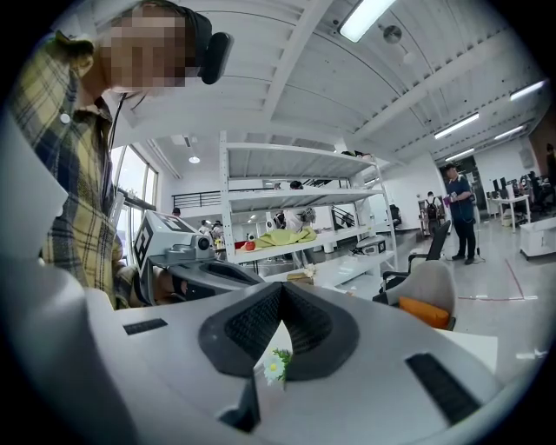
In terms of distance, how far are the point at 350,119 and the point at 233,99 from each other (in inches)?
84.14

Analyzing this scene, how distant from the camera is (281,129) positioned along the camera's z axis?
192.3 cm

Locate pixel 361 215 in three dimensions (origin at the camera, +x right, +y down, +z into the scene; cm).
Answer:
(140.3, -3.7, 206.0)

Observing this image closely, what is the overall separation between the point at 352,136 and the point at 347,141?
0.287m

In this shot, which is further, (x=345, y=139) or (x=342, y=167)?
(x=345, y=139)

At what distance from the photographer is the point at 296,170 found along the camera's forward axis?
1.645 m

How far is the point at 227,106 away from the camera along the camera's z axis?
150.0 cm

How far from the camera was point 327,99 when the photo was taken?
1592 millimetres

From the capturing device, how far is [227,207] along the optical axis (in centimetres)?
80.0

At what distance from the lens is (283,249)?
0.986 meters

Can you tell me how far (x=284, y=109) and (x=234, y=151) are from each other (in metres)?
1.480

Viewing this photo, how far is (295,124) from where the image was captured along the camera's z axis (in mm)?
1909

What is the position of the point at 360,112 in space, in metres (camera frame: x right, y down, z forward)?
(1.483, -1.966, 1.834)

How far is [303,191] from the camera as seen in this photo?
1.102 m

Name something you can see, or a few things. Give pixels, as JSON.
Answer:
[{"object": "blossom", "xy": [274, 366]}]

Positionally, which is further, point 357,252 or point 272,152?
point 357,252

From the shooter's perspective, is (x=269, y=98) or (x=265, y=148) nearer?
(x=265, y=148)

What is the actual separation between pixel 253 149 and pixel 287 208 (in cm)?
88.3
